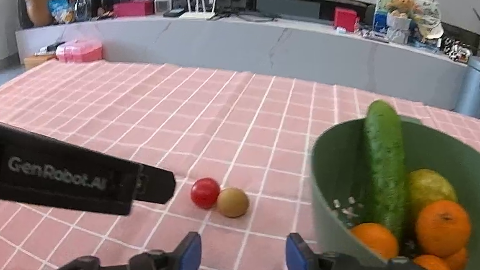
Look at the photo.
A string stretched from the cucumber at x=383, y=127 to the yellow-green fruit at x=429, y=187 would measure 2.5 inches.
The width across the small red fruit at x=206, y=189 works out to 0.9 inches.
